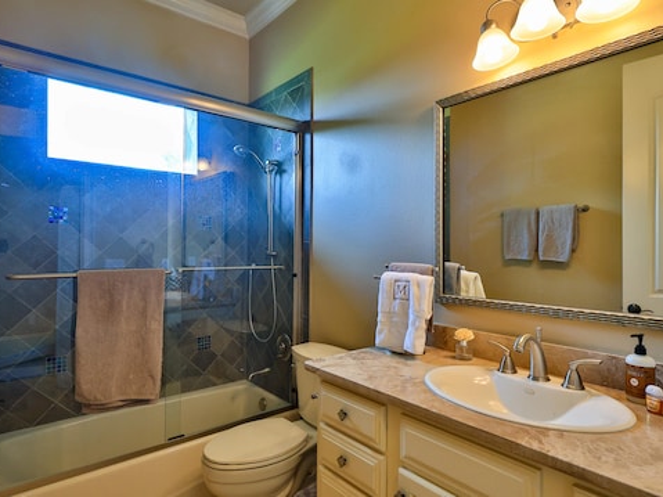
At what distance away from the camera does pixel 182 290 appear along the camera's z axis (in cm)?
235

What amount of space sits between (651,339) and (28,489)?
2361mm

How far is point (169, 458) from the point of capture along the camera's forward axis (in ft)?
6.32

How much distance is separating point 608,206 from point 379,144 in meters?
1.04

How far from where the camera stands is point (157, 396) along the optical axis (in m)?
2.15

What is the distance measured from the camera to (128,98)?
6.61 feet

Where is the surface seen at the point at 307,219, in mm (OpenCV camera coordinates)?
(-143, -182, 2429)

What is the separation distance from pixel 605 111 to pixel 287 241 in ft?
5.99

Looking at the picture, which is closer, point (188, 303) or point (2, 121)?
point (2, 121)

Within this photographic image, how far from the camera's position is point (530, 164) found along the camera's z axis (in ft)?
4.41

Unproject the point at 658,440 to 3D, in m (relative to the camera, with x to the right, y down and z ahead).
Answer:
(0.69, 0.41, 0.79)

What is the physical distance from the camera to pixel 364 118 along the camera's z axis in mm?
1997

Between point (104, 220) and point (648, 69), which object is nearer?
point (648, 69)

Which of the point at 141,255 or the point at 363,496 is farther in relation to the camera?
the point at 141,255

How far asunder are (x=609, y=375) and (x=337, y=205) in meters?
1.48

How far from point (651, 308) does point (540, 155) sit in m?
0.58

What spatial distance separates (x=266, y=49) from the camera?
2.80m

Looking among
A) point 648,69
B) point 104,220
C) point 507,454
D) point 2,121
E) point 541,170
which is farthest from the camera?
point 104,220

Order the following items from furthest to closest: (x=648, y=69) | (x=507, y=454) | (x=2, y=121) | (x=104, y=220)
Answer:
(x=104, y=220), (x=2, y=121), (x=648, y=69), (x=507, y=454)

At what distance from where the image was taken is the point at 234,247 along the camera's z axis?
2.59 meters

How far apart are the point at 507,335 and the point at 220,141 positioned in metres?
2.00

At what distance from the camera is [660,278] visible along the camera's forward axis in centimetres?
104

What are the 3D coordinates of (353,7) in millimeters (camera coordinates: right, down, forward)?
(122, -1282, 2050)
